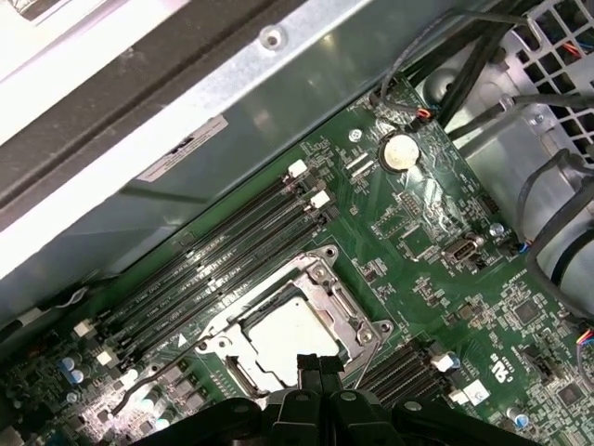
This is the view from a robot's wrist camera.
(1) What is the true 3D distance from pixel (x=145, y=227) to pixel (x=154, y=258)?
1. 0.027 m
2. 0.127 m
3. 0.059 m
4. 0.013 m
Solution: 3
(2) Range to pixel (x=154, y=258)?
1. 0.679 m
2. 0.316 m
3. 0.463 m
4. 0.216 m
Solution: 4
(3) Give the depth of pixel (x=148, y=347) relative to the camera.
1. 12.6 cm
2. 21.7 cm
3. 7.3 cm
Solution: 2
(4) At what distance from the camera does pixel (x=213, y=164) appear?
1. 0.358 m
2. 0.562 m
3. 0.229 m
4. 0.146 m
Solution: 4
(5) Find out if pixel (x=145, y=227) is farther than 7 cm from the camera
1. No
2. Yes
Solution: 2
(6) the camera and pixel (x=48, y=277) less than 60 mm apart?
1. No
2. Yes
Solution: 1
